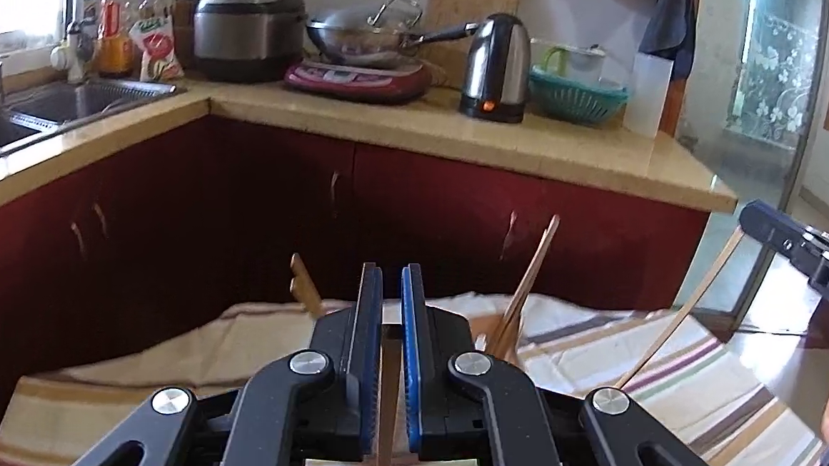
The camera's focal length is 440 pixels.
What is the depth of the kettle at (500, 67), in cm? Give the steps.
Physical size ≈ 13.4 cm
Edges: (468, 61), (528, 72)
Size in pixels = sqrt((528 - 468)^2 + (72 - 61)^2) = 61 px
Depth = focal length * physical size / size in pixels = 440 * 13.4 / 61 = 96.7 cm
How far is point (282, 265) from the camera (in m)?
1.01
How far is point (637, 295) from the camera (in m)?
0.82
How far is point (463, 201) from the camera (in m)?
0.83
